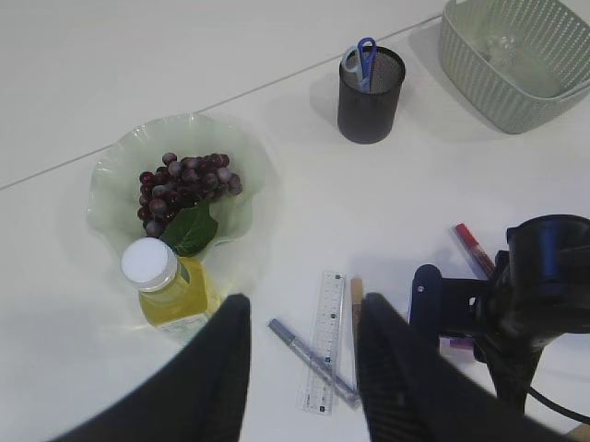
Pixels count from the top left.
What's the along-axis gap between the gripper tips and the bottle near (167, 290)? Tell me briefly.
The bottle near (167, 290): 223 millimeters.
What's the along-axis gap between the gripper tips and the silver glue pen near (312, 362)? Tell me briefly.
The silver glue pen near (312, 362): 305 millimeters.
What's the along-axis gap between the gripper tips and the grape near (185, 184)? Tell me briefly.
The grape near (185, 184): 411 millimeters.
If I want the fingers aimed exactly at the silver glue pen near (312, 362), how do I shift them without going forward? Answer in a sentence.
Shift it 14 millimeters right and 268 millimeters down.
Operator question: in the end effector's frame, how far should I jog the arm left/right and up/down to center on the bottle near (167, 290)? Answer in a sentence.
The gripper should go 110 millimeters left and 127 millimeters down.
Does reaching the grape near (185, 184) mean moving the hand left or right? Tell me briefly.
The grape near (185, 184)? left.
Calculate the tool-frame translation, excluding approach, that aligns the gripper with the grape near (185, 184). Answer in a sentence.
In the tool frame, pointing the fingers straight at the grape near (185, 184) calls for a shift of 136 millimeters left and 97 millimeters down.
